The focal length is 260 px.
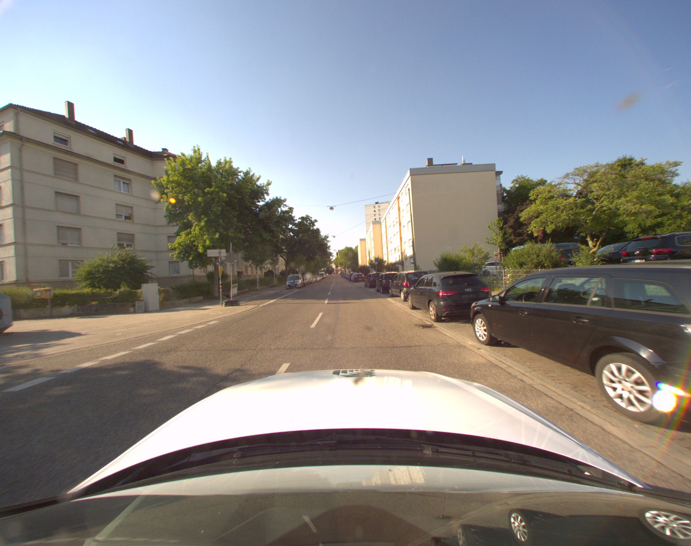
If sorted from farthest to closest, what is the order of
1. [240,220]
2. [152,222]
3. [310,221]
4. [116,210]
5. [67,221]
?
[310,221] → [152,222] → [116,210] → [67,221] → [240,220]

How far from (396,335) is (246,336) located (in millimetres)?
3882

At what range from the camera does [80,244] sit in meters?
24.3

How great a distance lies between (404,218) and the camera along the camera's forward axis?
43.4 meters

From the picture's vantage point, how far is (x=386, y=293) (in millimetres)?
19061

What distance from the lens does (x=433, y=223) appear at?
3748 cm

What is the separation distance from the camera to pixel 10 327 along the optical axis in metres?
8.81

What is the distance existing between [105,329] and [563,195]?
18723mm

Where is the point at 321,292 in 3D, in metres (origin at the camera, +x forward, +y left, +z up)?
(22.85, 2.56, -1.86)

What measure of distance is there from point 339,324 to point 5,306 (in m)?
11.3

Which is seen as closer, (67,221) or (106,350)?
(106,350)

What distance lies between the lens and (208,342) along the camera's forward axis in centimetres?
626

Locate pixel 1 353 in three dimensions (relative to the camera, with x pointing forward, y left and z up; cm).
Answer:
(639, 861, -201)

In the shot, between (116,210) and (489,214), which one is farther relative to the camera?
(489,214)

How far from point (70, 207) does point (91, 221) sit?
1.70 metres

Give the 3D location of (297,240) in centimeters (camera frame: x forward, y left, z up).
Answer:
(4413, 909, 519)

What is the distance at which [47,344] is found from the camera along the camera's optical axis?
23.9 ft

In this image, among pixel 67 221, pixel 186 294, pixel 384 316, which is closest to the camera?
pixel 384 316

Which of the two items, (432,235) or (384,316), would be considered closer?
(384,316)

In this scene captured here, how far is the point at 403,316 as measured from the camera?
915 centimetres

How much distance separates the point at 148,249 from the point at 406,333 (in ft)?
112

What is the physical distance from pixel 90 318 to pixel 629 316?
57.8ft

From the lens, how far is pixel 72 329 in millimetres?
9361
